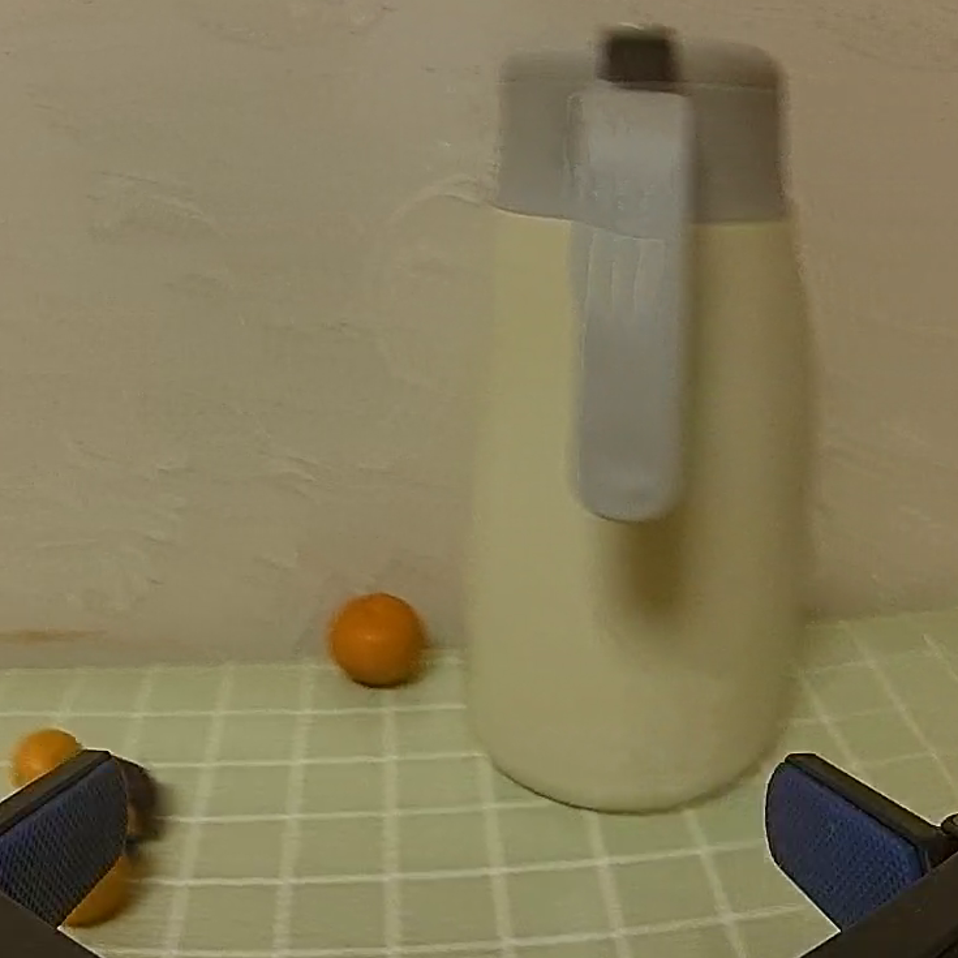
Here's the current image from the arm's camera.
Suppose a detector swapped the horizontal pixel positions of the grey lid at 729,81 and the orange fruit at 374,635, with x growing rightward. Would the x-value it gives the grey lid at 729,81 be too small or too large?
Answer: Too small.
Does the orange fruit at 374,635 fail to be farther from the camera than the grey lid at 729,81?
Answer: No.
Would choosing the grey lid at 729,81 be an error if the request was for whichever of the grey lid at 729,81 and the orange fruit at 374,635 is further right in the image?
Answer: No.
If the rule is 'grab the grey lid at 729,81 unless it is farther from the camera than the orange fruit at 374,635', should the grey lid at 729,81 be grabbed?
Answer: Yes.
